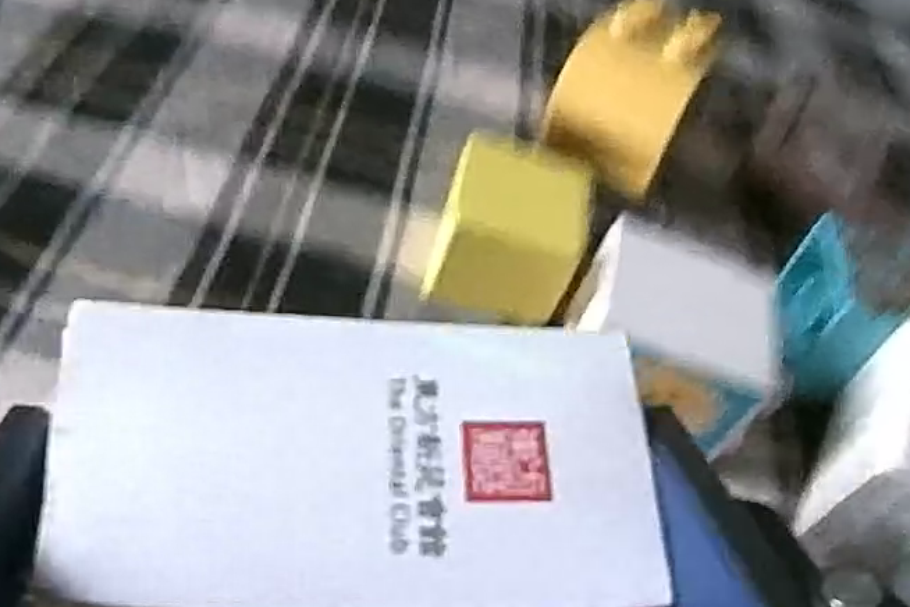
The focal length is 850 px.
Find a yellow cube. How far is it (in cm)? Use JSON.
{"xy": [514, 220], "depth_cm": 17.3}
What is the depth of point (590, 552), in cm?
9.3
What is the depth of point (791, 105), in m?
0.240
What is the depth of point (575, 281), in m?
0.186
